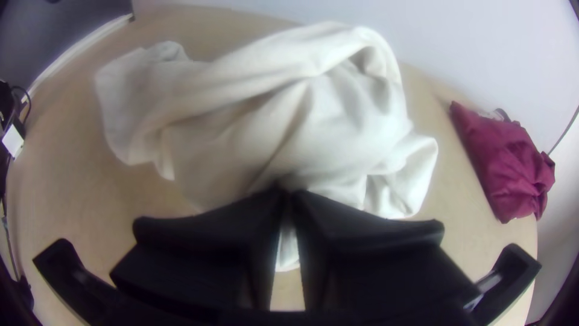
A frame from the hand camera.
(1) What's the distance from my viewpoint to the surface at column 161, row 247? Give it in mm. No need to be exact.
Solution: ~36 mm
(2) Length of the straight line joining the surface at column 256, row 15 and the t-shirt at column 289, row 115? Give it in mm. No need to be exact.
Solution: ~472 mm
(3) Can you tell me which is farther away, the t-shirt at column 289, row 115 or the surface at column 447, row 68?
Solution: the surface at column 447, row 68
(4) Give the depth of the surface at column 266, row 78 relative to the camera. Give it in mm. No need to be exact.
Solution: ~114 mm
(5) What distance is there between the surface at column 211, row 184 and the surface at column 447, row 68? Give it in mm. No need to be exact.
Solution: ~577 mm
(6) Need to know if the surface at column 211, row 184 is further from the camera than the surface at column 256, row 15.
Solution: no
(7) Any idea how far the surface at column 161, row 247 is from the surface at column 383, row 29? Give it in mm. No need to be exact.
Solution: ~573 mm
